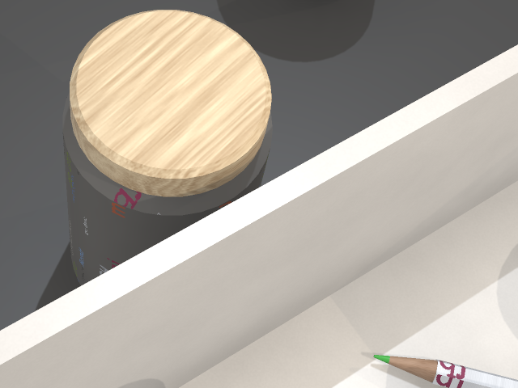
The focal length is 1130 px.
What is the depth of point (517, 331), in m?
0.435
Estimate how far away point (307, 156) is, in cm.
46.4
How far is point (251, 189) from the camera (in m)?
0.350
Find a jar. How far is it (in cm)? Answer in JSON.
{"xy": [159, 132], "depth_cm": 32.5}
